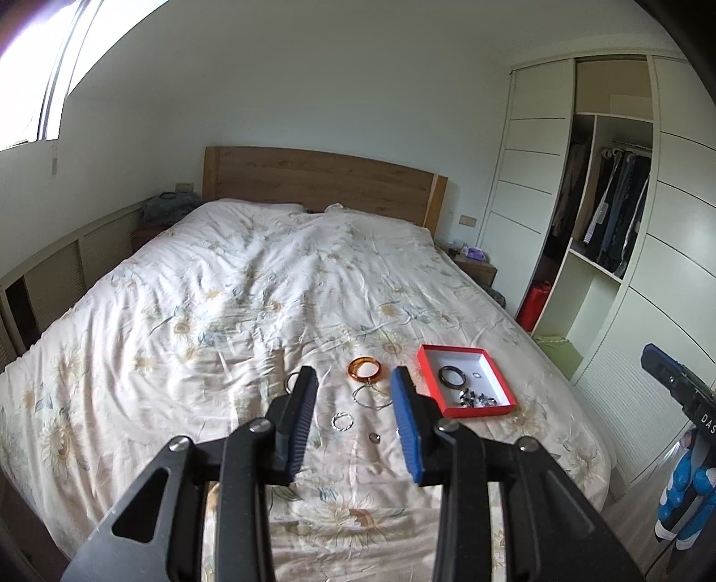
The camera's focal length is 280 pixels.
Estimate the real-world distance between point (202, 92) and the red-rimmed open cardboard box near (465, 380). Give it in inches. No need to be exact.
94
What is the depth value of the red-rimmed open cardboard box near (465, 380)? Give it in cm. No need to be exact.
62
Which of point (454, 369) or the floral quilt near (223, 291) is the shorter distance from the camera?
point (454, 369)
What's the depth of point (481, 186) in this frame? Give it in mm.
2060
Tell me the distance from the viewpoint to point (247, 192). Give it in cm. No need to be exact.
181
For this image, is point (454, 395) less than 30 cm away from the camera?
no
